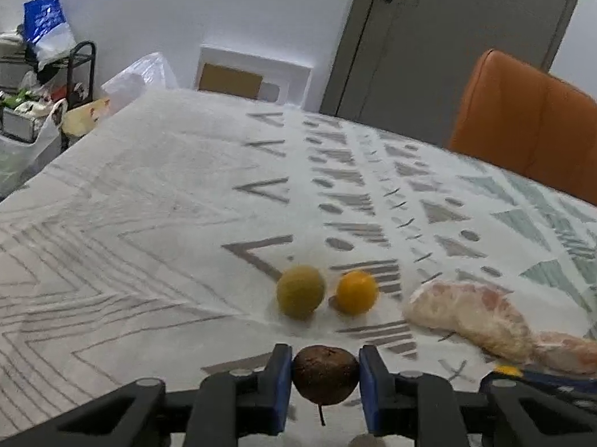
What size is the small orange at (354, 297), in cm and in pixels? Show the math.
Physical span ≈ 2.6 cm
Edge pixels: (349, 315), (364, 271)
Span in the image = √((364 − 349)² + (315 − 271)²) = 46 px
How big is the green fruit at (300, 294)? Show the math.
Physical span ≈ 2.8 cm
Edge pixels: (300, 265), (300, 319)
Span in the image = 319 − 265 = 54 px
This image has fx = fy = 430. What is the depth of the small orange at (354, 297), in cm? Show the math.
Depth = focal length × physical span / span in the image = 430 × 2.6 / 46 = 24.3 cm
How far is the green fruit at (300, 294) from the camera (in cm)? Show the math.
Depth = focal length × physical span / span in the image = 430 × 2.8 / 54 = 22.3 cm
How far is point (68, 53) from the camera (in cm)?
130.2
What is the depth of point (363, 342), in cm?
22.3
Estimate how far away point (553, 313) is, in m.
0.292
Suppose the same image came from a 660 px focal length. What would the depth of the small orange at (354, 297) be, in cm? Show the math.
Depth = focal length × physical span / span in the image = 660 × 2.6 / 46 = 37.3 cm
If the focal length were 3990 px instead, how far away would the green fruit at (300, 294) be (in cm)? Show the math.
Depth = focal length × physical span / span in the image = 3990 × 2.8 / 54 = 206.9 cm
